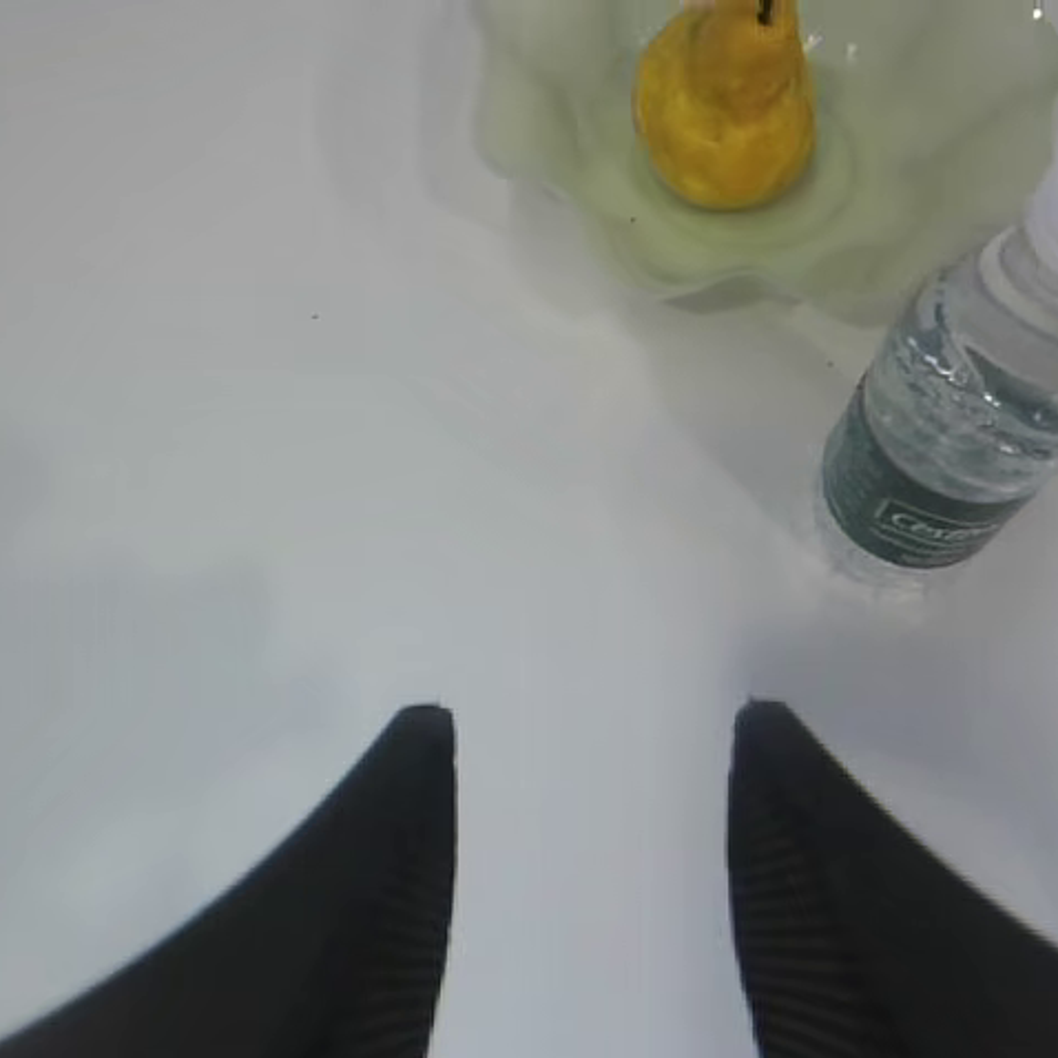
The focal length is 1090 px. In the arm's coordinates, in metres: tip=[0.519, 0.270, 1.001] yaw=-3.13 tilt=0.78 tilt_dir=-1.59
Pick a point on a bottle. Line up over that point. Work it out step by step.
Bottle: at (1003, 366)
Going straight down, the gripper lands at: (557, 905)
Gap right in the picture ≈ 0.101 m
Gap up in the picture ≈ 0.114 m
Picture right, in the arm's axes = (cos(yaw), sin(yaw)) = (cos(-3.13), sin(-3.13)) = (-1.000, -0.012)
Picture up, in the arm's axes = (-sin(yaw), cos(yaw)) = (0.012, -1.000)
Move = gap right * picture right + gap up * picture up = 0.101 * (-1.000, -0.012) + 0.114 * (0.012, -1.000) = (-0.100, -0.115) m
Target = tip + move = (0.519, 0.270) + (-0.100, -0.115) = (0.419, 0.155) m
Length of the move = sqrt((-0.100)^2 + (-0.115)^2) = 0.152 m
Lined up already (within 0.02 m)? 0.152 >= 0.02, so no
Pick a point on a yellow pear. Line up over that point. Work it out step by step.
Yellow pear: at (722, 98)
Going straight down, the gripper lands at: (557, 905)
Gap right in the picture ≈ 0.053 m
Gap up in the picture ≈ 0.262 m
Picture right, in the arm's axes = (cos(yaw), sin(yaw)) = (cos(-3.13), sin(-3.13)) = (-1.000, -0.012)
Picture up, in the arm's axes = (-sin(yaw), cos(yaw)) = (0.012, -1.000)
Move = gap right * picture right + gap up * picture up = 0.053 * (-1.000, -0.012) + 0.262 * (0.012, -1.000) = (-0.050, -0.263) m
Target = tip + move = (0.519, 0.270) + (-0.050, -0.263) = (0.469, 0.007) m
Length of the move = sqrt((-0.050)^2 + (-0.263)^2) = 0.268 m
Lined up already (within 0.02 m)? 0.268 >= 0.02, so no
